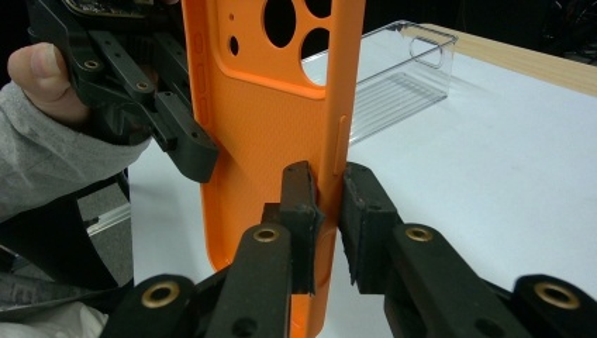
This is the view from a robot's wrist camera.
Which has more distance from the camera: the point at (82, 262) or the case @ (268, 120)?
Of the case @ (268, 120) and the point at (82, 262), the one sitting further away is the point at (82, 262).
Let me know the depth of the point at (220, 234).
The camera sees the point at (220, 234) at a depth of 16.5 centimeters.
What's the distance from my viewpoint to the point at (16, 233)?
Along the camera's viewing axis, the point at (16, 233) is 34.2 centimeters out.
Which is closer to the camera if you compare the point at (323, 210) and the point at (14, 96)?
Of the point at (323, 210) and the point at (14, 96), the lower depth value goes to the point at (323, 210).
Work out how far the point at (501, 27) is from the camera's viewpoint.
Looking through the camera, the point at (501, 27) is about 136.5 centimeters away.
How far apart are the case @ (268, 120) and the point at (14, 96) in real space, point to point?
Between the case @ (268, 120) and the point at (14, 96), the distance is 21.0 centimeters.
